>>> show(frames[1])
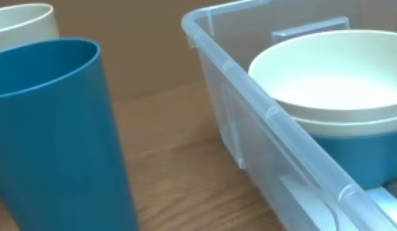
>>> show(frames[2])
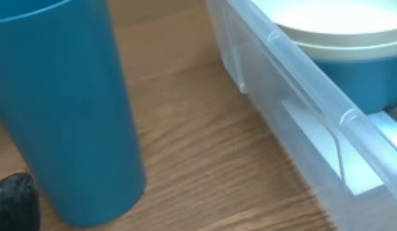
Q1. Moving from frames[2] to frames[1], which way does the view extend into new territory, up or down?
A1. Up

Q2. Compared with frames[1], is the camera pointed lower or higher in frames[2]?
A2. Lower

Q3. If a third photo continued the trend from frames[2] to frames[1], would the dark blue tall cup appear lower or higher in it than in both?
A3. Lower

